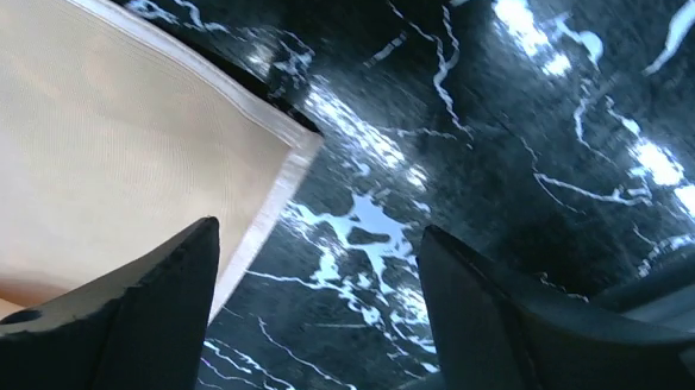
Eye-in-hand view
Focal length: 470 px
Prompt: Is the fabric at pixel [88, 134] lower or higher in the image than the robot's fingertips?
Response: The fabric at pixel [88, 134] is higher in the image.

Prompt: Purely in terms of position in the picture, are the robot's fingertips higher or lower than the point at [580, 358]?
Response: The robot's fingertips are higher in the picture.

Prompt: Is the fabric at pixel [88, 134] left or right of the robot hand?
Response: I'd say left.

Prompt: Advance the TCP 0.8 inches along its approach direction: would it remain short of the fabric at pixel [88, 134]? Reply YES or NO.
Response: YES

